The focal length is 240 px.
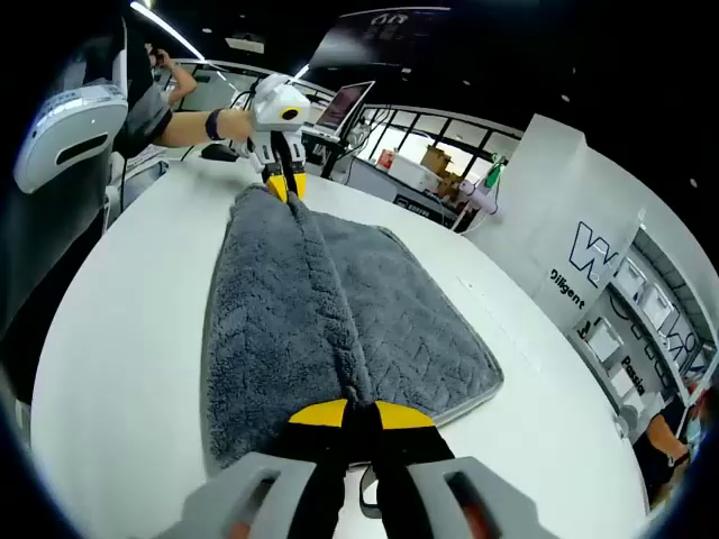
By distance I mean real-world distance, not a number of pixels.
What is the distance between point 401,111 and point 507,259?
185.64 inches

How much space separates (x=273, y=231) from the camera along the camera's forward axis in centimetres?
20.6

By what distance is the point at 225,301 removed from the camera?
12.5 cm

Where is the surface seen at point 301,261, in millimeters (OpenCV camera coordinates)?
(-50, -23, 189)

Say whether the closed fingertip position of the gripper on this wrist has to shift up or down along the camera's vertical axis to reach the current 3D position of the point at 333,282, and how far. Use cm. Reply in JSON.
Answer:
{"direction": "up", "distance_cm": 6.0}

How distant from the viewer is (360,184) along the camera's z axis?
8.296 feet

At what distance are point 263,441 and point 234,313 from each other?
7.3cm

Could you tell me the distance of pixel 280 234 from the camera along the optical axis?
8.20 inches

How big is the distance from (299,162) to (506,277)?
2.954 feet

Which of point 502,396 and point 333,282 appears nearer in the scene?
point 333,282

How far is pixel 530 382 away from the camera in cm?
27.6

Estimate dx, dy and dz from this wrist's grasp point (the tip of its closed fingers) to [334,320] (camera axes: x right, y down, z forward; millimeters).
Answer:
(-29, -35, 24)

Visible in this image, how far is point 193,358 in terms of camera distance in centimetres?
11.4

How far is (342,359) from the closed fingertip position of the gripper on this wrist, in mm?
27

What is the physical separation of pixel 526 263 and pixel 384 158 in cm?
192.9

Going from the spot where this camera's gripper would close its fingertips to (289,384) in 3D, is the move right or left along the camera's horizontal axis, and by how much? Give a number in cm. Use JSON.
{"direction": "left", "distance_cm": 4.7}

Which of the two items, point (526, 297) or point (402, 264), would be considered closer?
point (402, 264)

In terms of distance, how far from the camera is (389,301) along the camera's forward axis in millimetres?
231

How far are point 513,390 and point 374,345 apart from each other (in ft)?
0.719

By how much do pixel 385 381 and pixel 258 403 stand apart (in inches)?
3.40

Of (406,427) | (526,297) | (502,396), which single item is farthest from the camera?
(526,297)

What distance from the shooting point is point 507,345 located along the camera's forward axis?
1.102 ft

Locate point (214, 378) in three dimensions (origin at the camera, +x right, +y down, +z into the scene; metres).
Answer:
(-0.070, 0.043, 0.090)

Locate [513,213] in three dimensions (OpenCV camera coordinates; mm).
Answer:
(1711, -843, 2168)

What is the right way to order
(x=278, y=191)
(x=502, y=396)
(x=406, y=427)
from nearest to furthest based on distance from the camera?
(x=406, y=427) → (x=502, y=396) → (x=278, y=191)

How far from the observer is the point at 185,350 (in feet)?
0.374

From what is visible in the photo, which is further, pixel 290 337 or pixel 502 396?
pixel 502 396
